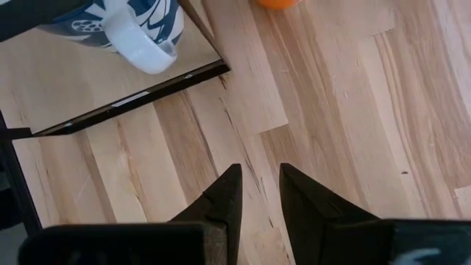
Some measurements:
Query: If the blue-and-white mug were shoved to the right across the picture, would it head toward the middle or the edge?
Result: The middle.
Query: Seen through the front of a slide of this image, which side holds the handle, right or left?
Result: Left.
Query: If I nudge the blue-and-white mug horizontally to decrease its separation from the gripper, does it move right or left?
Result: Right.
